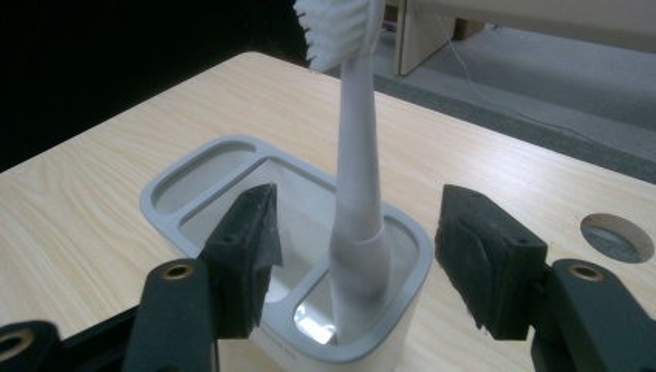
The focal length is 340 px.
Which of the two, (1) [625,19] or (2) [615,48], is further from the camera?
(2) [615,48]

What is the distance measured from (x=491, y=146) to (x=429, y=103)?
4.432 ft

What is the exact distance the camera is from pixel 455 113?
155.0 centimetres

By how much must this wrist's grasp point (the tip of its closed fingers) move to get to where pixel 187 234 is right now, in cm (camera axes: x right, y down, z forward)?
(-7.8, 1.8, 5.3)

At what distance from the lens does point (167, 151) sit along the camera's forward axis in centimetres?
38.9

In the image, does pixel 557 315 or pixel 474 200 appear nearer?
pixel 557 315

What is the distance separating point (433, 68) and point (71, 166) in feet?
5.927

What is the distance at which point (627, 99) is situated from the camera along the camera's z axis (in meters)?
1.533

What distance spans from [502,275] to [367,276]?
5.4 cm

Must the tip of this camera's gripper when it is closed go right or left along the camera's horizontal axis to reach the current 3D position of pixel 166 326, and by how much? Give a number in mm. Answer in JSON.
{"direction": "left", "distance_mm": 33}

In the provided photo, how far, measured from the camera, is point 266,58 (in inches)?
21.29

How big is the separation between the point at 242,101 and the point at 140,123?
0.438 ft

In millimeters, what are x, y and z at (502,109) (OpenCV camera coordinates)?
(809, -354, 1552)

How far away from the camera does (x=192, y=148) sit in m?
0.391

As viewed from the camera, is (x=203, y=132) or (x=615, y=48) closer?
(x=203, y=132)

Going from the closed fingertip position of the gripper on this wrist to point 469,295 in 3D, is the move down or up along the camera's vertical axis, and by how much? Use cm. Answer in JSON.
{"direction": "down", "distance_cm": 2.1}

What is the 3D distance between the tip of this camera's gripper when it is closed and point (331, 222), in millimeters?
93

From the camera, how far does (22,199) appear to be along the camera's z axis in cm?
35.0

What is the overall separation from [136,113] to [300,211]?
13.85 inches

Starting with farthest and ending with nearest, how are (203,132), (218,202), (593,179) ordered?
(203,132) > (593,179) > (218,202)

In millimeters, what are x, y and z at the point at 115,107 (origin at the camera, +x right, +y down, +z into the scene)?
(-554, -204, 873)

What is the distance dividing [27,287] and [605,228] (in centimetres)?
49.3

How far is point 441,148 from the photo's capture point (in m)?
0.363

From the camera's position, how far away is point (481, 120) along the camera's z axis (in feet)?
4.936

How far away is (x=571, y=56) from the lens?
1835 mm

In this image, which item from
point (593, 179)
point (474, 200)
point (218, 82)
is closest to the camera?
point (474, 200)

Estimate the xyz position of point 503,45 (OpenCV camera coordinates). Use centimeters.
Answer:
(103.9, -82.4, 196.9)
